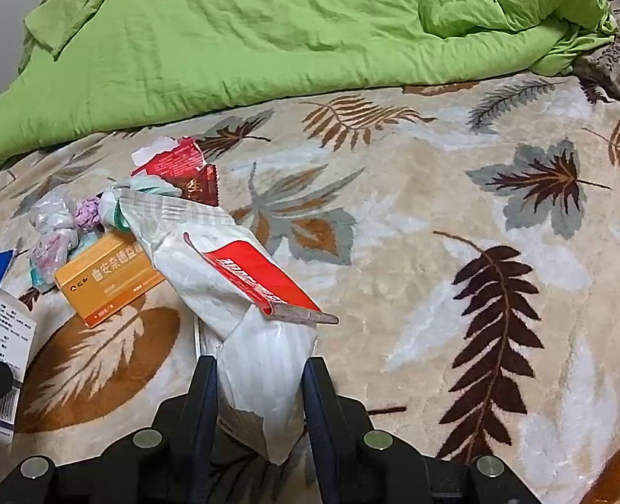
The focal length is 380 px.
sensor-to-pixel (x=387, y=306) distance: 22.5 centimeters
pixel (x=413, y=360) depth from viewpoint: 19.5 centimeters
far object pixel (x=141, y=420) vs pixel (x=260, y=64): pixel (x=260, y=64)
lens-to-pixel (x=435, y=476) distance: 6.9 centimeters
